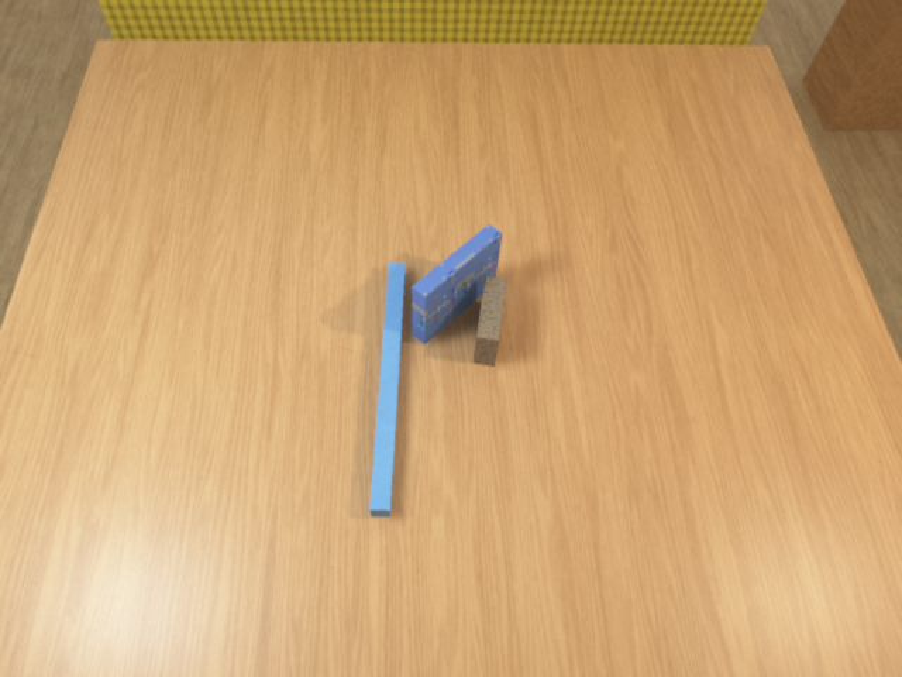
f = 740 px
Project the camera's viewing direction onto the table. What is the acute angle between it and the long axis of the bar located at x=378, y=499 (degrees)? 3
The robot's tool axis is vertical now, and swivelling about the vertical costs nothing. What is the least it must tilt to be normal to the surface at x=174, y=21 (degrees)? 90
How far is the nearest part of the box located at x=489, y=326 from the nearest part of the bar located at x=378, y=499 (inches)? 2.8
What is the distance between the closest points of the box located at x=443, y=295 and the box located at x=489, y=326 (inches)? 0.3
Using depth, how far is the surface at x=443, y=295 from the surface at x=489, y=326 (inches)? 2.1
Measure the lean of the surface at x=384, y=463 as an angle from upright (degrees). 90
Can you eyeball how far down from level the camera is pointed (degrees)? 58
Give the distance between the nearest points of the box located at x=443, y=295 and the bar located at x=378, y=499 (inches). 0.4
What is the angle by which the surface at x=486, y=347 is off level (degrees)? 90
